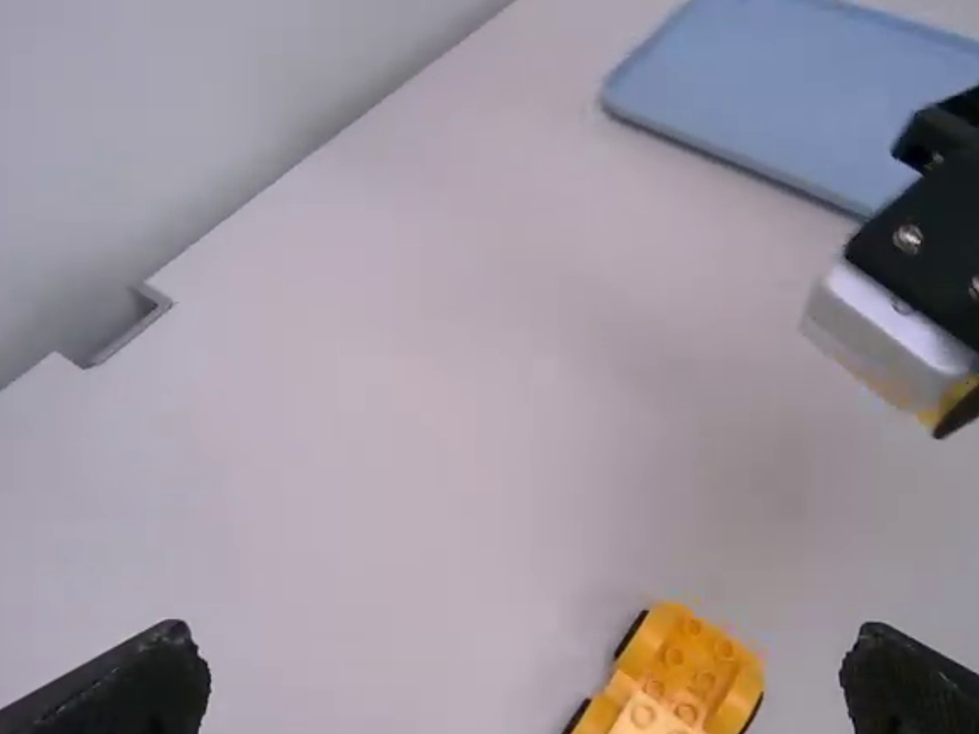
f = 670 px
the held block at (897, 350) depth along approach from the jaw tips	7.9 centimeters
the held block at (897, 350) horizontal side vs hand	Right
